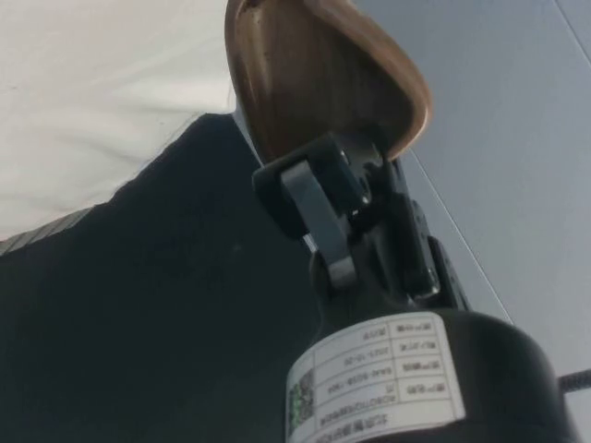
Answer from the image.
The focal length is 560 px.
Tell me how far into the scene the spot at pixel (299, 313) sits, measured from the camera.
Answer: 1.53 metres.
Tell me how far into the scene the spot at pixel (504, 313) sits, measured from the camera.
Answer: 1.42 metres.
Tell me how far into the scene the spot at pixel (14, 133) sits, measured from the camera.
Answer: 0.51 metres.
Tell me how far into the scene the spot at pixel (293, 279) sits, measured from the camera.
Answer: 1.52 metres.
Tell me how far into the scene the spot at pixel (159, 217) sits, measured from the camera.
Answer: 1.31 metres.
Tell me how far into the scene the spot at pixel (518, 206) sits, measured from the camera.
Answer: 1.29 metres.
